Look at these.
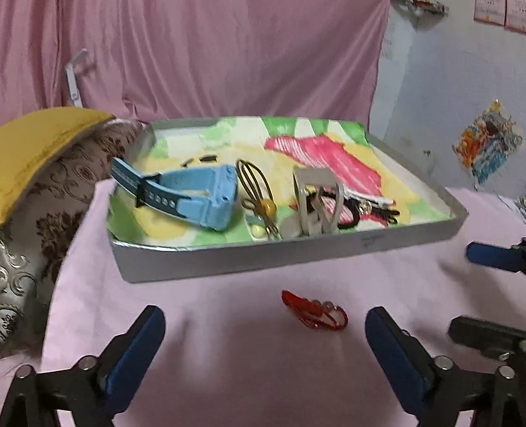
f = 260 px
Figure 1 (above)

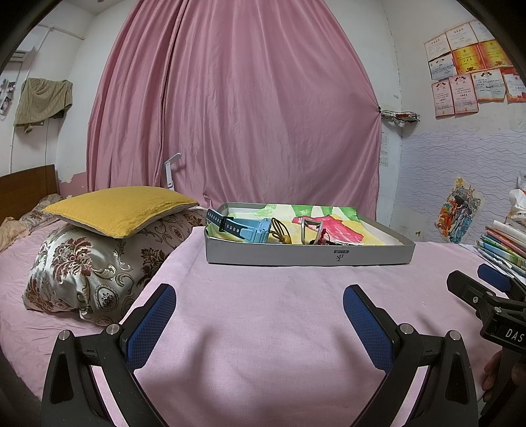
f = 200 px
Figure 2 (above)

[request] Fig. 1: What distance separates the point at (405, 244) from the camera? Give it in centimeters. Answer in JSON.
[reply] {"result_cm": 21.2}
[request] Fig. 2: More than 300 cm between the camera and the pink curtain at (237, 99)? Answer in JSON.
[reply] {"result": false}
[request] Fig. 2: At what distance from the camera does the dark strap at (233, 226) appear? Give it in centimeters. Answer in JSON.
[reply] {"result_cm": 29.0}
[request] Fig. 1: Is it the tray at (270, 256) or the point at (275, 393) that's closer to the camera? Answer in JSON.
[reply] {"result": "point at (275, 393)"}
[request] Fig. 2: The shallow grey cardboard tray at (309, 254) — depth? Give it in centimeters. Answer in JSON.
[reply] {"result_cm": 25.8}
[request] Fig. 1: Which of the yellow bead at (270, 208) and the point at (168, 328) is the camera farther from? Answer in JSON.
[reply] {"result": "yellow bead at (270, 208)"}
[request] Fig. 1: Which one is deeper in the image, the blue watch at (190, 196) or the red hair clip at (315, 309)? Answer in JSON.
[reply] {"result": "blue watch"}
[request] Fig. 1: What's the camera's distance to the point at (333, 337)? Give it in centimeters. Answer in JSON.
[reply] {"result_cm": 14.1}
